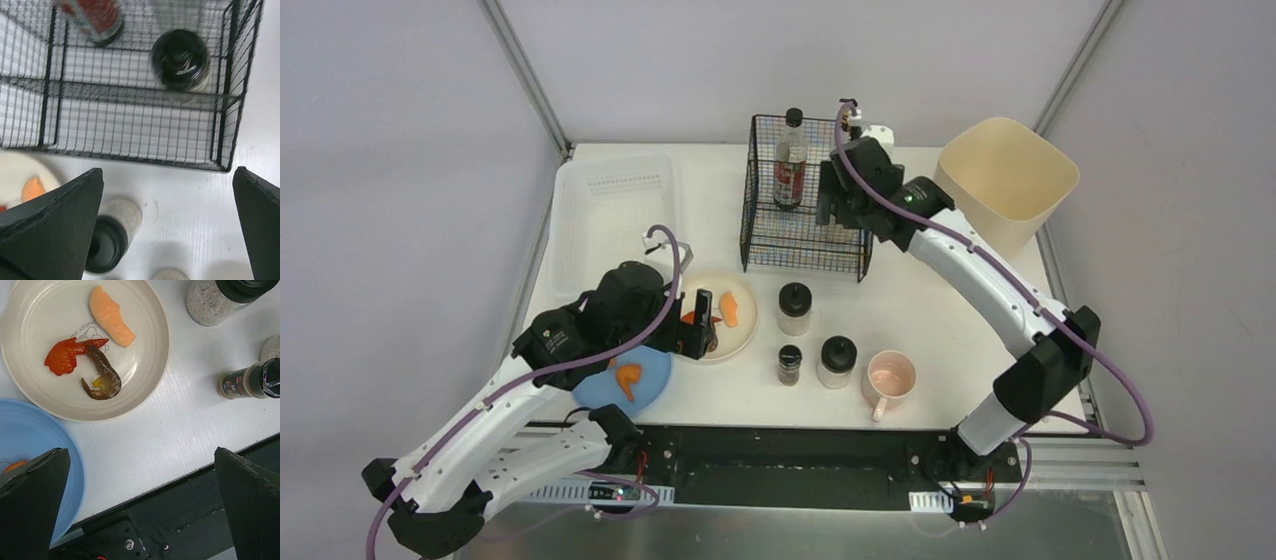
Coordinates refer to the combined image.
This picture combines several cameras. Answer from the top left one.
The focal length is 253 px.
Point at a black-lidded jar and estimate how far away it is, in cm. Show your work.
Position in the image: (180, 60)
Edges: (154, 73), (206, 47)
Apparent size = sqrt((206 - 154)**2 + (73 - 47)**2) = 58 px
Physical size ~ 5.3 cm
Distance from the camera = focal length * physical size / apparent size = 253 * 5.3 / 58 = 23.1 cm
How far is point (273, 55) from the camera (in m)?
0.371
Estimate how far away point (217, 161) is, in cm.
33.7
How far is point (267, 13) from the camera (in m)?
0.371
